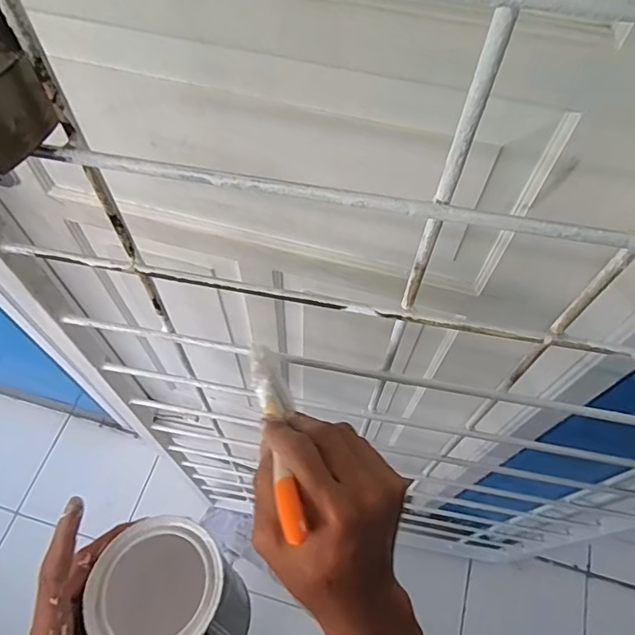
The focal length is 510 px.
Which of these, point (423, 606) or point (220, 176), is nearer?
point (220, 176)

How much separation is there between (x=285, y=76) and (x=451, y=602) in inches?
52.27

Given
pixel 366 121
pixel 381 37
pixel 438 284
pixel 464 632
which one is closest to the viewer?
pixel 381 37

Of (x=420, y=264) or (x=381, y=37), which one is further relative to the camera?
(x=381, y=37)

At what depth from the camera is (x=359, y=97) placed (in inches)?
18.03

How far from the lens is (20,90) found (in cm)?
25.4

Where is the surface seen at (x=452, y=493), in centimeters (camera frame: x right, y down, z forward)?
(29.8, 38.6, 111.6)

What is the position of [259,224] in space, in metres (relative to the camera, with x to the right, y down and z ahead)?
(-0.076, -0.121, 0.662)

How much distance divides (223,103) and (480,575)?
133.4 centimetres

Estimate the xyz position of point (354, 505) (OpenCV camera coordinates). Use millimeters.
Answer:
(20, 102, 276)

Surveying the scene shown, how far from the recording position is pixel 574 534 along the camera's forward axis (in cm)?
90.6

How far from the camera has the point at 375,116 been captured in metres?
0.467

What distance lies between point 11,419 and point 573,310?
1684mm

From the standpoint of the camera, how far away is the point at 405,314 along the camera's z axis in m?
0.367

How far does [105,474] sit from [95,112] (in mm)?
1182

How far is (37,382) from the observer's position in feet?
6.279

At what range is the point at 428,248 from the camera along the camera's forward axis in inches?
12.11

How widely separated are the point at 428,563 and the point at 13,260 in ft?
4.370

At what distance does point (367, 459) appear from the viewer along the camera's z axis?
31.3 centimetres

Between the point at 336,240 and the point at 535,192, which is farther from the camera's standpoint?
the point at 336,240

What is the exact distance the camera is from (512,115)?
1.405 ft

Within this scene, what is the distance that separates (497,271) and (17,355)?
179.6 centimetres

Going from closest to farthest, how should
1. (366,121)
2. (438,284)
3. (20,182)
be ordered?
(366,121) → (438,284) → (20,182)
